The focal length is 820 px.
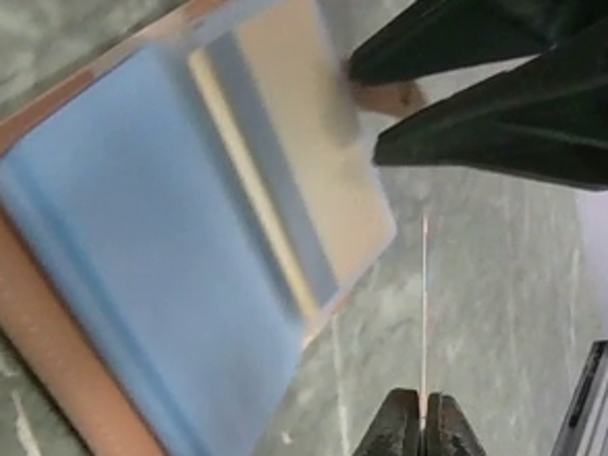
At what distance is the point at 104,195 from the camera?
18.5 centimetres

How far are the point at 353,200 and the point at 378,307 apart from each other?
0.228 feet

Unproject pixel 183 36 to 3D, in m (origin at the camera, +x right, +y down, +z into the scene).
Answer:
(-0.030, -0.049, 0.221)

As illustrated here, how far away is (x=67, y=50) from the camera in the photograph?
0.652 feet

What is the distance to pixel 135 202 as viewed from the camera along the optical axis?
19.3 cm

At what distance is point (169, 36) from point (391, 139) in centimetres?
6.8

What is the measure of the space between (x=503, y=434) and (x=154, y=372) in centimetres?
29.1

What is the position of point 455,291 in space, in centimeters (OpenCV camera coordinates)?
(7.5, 3.1, 39.7)

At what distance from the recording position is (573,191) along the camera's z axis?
27.26 inches

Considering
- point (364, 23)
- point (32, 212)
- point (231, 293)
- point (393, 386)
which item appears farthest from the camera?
point (364, 23)

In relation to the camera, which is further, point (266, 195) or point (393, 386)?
point (393, 386)

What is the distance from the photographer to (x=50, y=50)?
194 millimetres

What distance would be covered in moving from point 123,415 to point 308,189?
93 mm

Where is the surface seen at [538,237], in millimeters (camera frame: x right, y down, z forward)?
(164, 6, 557)

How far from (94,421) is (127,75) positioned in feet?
0.260

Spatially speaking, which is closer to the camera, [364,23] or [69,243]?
[69,243]

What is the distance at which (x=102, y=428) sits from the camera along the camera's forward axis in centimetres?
17.9

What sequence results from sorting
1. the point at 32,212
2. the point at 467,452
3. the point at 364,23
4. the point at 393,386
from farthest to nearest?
the point at 364,23
the point at 393,386
the point at 32,212
the point at 467,452

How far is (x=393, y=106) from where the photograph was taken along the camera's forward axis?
0.297 metres

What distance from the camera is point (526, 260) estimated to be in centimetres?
52.1

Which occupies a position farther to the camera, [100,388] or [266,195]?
[266,195]

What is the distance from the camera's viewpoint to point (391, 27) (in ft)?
0.828

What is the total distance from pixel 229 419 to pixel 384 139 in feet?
0.311
